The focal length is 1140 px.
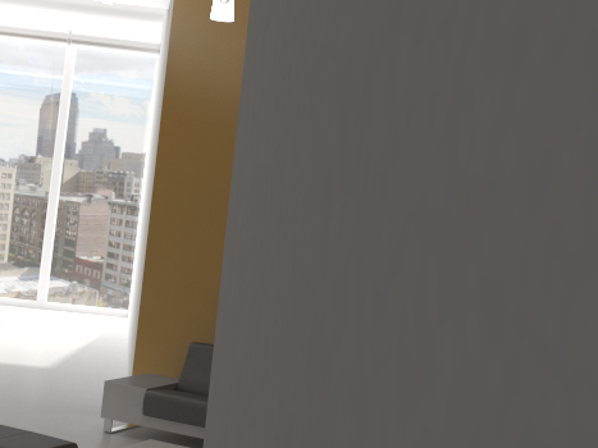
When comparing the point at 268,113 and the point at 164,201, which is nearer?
the point at 268,113

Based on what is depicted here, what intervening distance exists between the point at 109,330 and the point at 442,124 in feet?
52.3

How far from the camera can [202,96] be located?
10.4m

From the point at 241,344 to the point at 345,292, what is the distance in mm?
879

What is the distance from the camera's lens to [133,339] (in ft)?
38.0

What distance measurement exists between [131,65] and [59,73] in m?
1.18

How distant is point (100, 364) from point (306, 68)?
39.3 feet

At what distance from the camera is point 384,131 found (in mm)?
1039

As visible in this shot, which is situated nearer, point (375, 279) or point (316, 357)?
point (375, 279)

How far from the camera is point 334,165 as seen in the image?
127 cm

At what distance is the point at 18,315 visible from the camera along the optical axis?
55.9ft

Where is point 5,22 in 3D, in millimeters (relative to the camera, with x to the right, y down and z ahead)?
(-4660, -3195, 17599)

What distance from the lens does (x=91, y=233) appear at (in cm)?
1839

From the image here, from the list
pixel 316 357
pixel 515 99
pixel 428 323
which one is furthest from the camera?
pixel 316 357

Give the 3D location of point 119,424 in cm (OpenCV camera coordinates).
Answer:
(-155, 172, 987)

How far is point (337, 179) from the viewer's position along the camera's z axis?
1.25 m

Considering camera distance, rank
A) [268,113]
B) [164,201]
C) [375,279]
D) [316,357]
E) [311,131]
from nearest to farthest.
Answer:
[375,279] → [316,357] → [311,131] → [268,113] → [164,201]

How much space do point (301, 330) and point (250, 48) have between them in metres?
1.14

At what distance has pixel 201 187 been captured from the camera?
1033cm

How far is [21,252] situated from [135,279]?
149 inches

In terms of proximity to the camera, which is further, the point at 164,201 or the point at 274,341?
the point at 164,201

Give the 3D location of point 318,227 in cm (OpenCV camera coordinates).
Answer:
(2, 0, 134)

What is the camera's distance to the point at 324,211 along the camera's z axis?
4.29 feet
